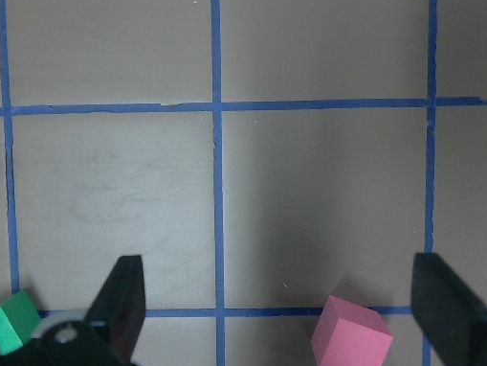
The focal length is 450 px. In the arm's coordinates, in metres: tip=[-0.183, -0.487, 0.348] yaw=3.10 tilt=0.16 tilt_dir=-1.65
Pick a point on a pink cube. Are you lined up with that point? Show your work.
Pink cube: at (350, 340)
Going straight down, the gripper lands at: (261, 173)
Gap right in the image ≈ 0.088 m
Gap up in the image ≈ -0.167 m
Image right, in the arm's axes = (cos(yaw), sin(yaw)) = (cos(3.10), sin(3.10)) = (-0.999, 0.042)
Image up, in the arm's axes = (-sin(yaw), cos(yaw)) = (-0.042, -0.999)
Move = gap right × image right + gap up × image up = 0.088 × (-0.999, 0.042) + (-0.167) × (-0.042, -0.999) = (-0.081, 0.171) m
Target = tip + move = (-0.183, -0.487) + (-0.081, 0.171) = (-0.264, -0.316) m
Distance to move = √((-0.081)² + 0.171²) = 0.189 m
Lined up (within 0.02 m)? 0.189 ≥ 0.02, so no
